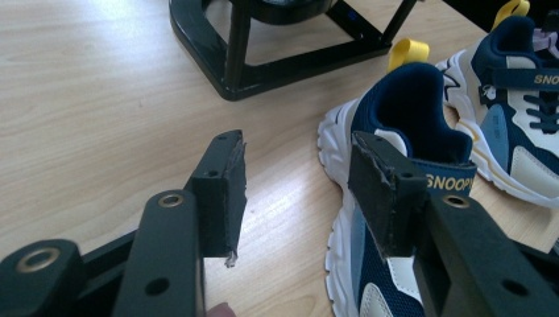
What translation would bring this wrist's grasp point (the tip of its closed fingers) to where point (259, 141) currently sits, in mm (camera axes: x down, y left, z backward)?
(-10, 23, -154)

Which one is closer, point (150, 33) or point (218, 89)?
point (218, 89)

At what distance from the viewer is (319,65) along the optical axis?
0.331 m

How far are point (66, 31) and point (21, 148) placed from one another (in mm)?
142

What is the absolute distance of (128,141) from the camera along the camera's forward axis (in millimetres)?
229

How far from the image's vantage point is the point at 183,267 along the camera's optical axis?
0.053 meters

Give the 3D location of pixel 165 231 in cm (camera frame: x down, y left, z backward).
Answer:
(1.6, 2.5, -6.3)

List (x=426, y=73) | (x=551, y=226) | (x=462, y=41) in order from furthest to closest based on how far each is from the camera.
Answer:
(x=462, y=41)
(x=551, y=226)
(x=426, y=73)

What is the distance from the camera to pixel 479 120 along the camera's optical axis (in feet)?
1.039

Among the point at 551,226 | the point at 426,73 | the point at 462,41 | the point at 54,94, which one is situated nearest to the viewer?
the point at 426,73

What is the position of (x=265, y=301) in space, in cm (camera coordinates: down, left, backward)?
(9.5, 0.9, -18.9)

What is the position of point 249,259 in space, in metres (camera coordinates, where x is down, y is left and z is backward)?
(0.071, 0.021, -0.202)

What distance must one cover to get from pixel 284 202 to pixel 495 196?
0.758ft

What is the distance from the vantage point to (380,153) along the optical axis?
0.306ft

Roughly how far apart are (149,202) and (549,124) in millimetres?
371

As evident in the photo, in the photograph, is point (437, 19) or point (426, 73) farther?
point (437, 19)

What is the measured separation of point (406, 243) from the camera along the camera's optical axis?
0.083 meters

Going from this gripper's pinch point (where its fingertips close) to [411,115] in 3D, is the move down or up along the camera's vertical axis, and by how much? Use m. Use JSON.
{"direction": "up", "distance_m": 0.029}

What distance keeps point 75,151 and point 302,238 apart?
184 mm

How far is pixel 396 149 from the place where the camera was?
9.6 cm

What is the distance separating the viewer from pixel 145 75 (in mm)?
272

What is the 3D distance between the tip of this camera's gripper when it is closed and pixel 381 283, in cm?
11.4

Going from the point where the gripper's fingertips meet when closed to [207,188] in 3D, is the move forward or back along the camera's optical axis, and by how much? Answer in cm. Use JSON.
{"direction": "back", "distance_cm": 2.9}

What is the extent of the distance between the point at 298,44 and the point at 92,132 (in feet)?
0.833

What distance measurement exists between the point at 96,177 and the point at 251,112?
14.0 cm

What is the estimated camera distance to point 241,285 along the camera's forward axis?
0.626 feet

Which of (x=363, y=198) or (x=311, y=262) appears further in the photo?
(x=311, y=262)
